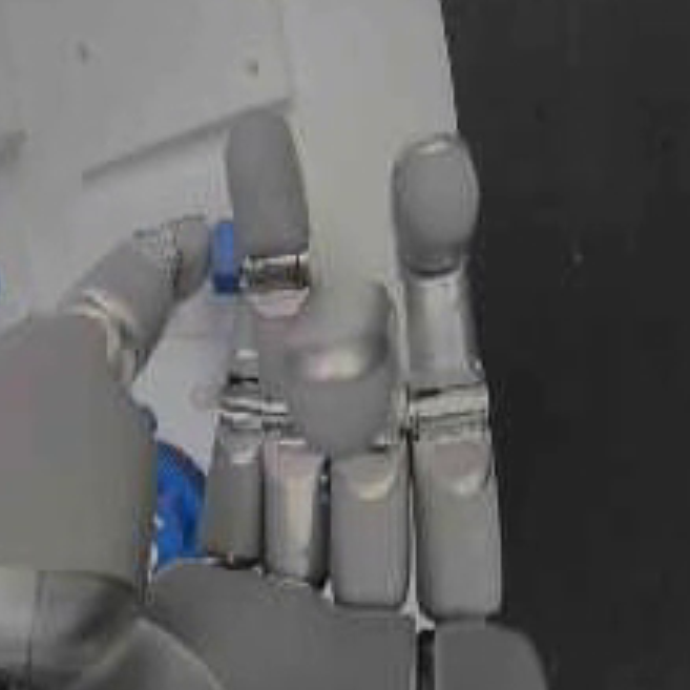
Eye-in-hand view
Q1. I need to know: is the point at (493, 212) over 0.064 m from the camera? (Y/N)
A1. Y

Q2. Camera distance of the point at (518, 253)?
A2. 0.145 m

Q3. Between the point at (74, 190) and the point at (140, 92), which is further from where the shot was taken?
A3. the point at (74, 190)

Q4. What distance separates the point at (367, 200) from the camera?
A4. 0.149 m

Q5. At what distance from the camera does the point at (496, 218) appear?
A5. 0.143 m

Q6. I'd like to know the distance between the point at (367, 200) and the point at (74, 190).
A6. 0.148 m

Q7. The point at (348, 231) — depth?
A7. 0.156 m

